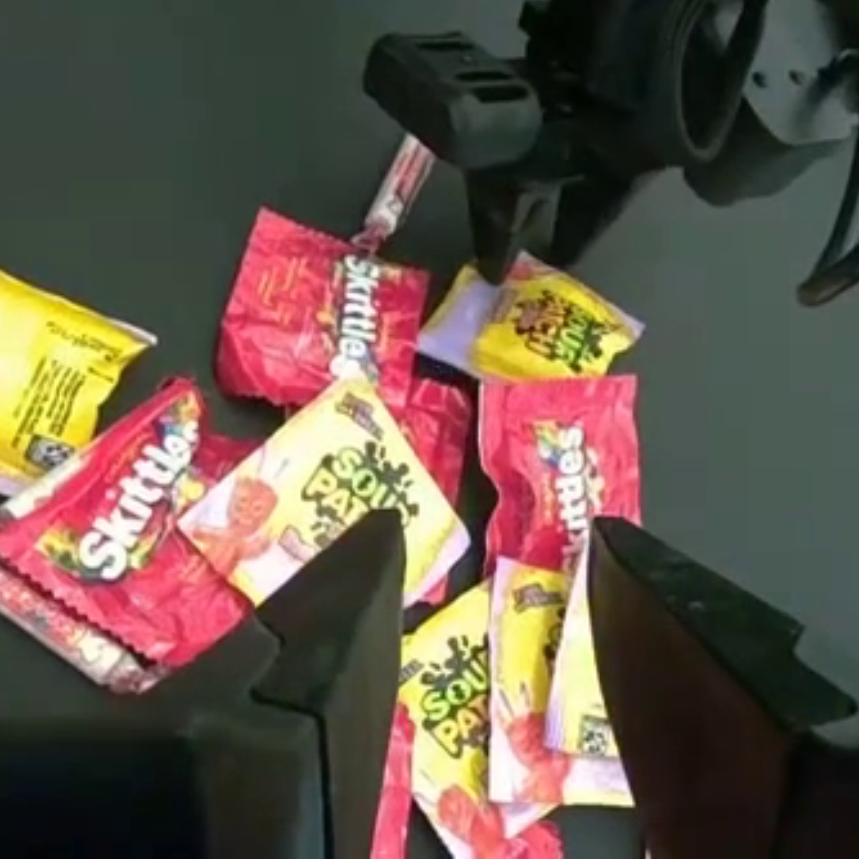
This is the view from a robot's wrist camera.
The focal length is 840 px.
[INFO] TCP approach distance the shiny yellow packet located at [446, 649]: 141 mm.
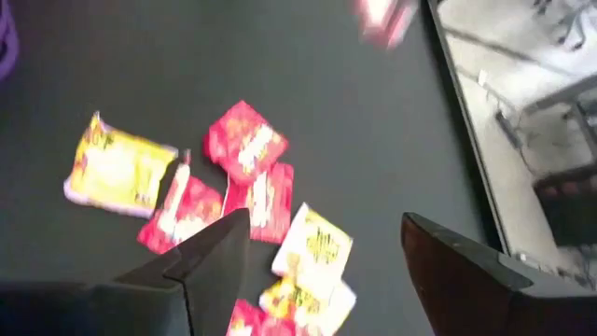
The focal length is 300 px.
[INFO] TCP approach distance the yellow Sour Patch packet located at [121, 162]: 147 mm.
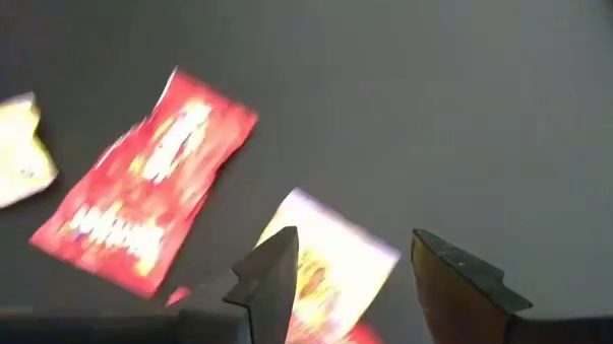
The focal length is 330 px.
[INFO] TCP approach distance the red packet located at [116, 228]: 87 mm.
